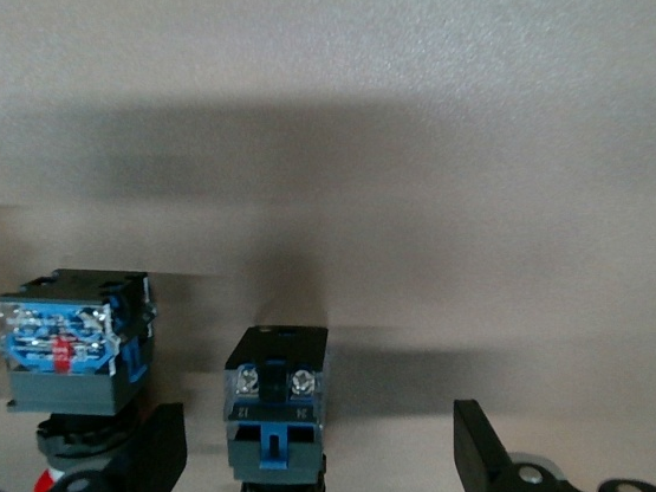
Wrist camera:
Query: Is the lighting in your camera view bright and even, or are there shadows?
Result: There are soft, dark shadows across the grey surface.
Query: What is the distance between the camera and the spot at (x=641, y=176) (cm)? No need to be exact.
Result: It's roughly 14 cm from the lens.
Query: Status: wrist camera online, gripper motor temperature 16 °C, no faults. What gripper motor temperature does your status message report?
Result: 16 °C
Query: Give me the depth of the point near (x=275, y=414). I need it in cm. No need to be exact.
Result: Looks like 14 cm.
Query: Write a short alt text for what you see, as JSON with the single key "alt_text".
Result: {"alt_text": "Dark blocks with blue parts and a black bracket-like piece along the bottom of a plain grey surface"}
Query: Checking: how far is the spot at (x=280, y=159) from my camera right now (cm)? No need to be exact.
Result: The spot at (x=280, y=159) sits about 15 cm away.
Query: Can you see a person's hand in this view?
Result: No, there is no hand in view.
Query: If you measured from the camera, how much farther would the spot at (x=636, y=354) be than the spot at (x=186, y=44) (cm)? No need to be exact.
Result: Looks like 2 cm.
